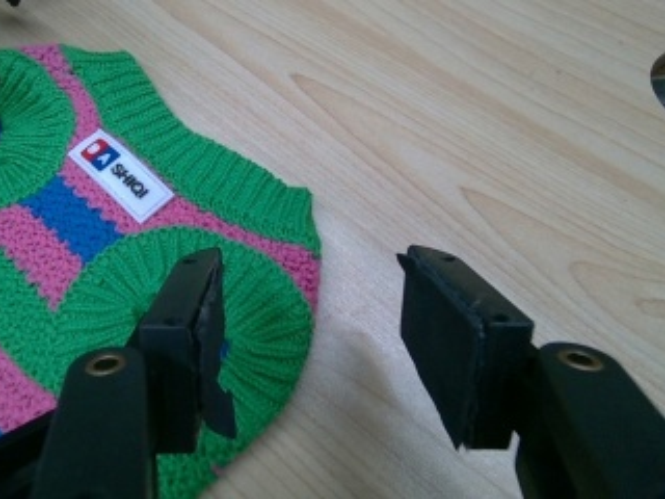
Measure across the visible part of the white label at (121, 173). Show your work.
Real span ~ 1.4 cm
Opposite edges: (106, 189), (137, 158)
Span in pixels = sqrt((137 - 106)**2 + (189 - 158)**2) = 44 px
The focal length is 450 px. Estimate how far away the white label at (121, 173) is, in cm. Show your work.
Distance = focal length * real span / span in pixels = 450 * 1.4 / 44 = 14.3 cm
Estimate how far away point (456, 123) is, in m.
0.162
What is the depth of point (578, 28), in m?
0.183
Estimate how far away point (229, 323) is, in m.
0.122
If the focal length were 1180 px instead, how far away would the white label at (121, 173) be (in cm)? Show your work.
Distance = focal length * real span / span in pixels = 1180 * 1.4 / 44 = 37.5 cm
